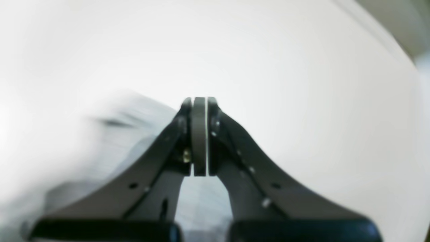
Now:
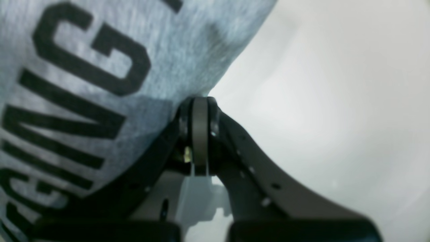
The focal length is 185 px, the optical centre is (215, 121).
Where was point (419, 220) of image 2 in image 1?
out of view
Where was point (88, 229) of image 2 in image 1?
on the gripper
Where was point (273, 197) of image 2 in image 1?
on the gripper
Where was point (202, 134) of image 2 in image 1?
moved
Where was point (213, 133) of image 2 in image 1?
on the gripper
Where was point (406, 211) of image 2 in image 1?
out of view
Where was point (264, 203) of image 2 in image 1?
on the gripper
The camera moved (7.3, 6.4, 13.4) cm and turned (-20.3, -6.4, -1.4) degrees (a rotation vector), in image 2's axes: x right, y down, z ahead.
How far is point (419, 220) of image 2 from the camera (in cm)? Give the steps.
Match in image 1: out of view, so can't triangulate
Depth ~ 18.3 cm
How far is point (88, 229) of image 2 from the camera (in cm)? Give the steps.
Match in image 1: it moves with the camera, so can't triangulate
Depth ~ 3.7 cm
